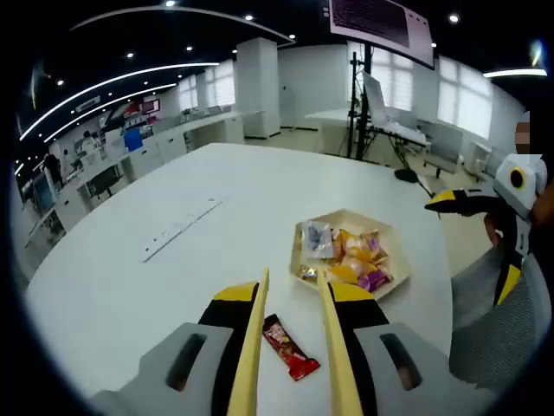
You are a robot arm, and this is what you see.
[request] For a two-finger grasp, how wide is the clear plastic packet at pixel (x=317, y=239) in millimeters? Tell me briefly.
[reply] The clear plastic packet at pixel (x=317, y=239): about 53 mm.
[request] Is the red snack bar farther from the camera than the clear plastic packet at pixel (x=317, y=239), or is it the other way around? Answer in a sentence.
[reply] That's the clear plastic packet.
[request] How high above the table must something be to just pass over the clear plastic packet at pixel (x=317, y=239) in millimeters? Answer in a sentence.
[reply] Its top is 32 mm up.
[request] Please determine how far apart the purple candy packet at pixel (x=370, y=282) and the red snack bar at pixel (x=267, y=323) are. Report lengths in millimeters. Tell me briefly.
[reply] Somewhere around 158 mm.
